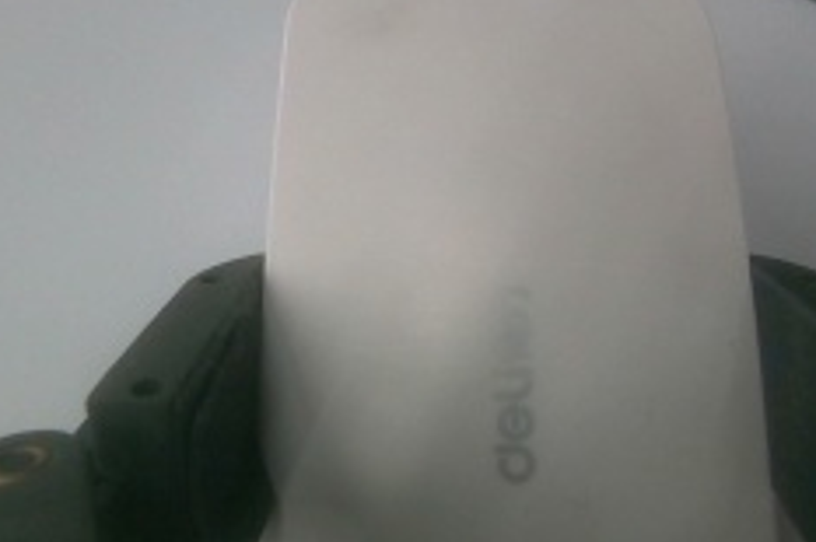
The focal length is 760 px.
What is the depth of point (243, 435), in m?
0.083
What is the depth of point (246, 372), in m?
0.085
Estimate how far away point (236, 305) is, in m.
0.086
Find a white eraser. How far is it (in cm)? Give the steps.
Position in the image: (520, 533)
Edge pixels: (267, 318), (751, 318)
Size in the image = 751 - 267 = 484 px
True size ≈ 5.8 cm
Depth = focal length · true size / size in the image = 760 · 5.8 / 484 = 9.1 cm
